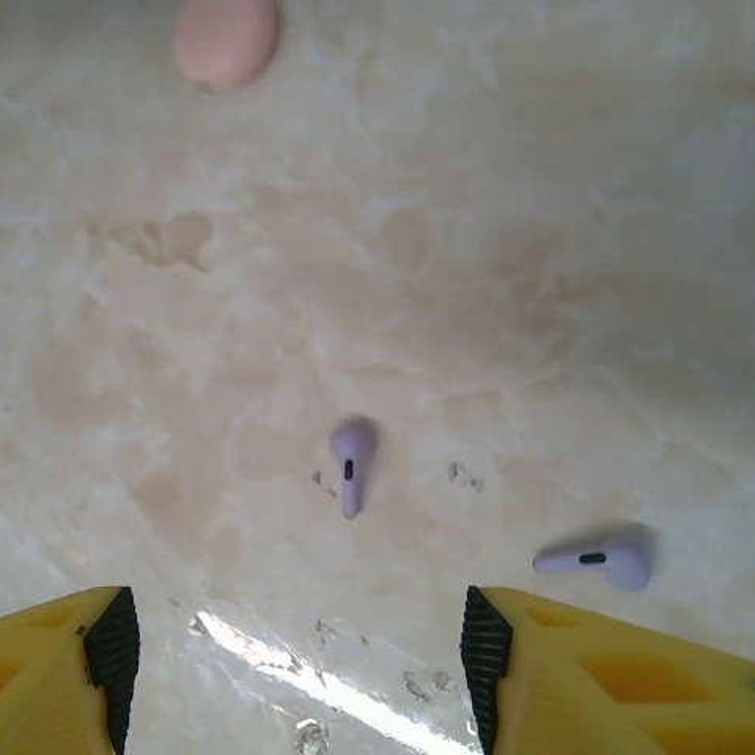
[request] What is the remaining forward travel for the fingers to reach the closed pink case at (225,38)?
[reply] 226 millimetres
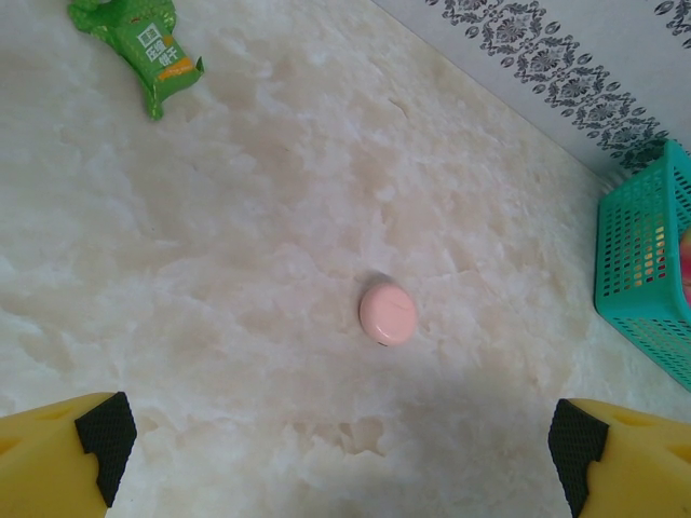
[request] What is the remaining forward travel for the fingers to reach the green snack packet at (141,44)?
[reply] 238 millimetres
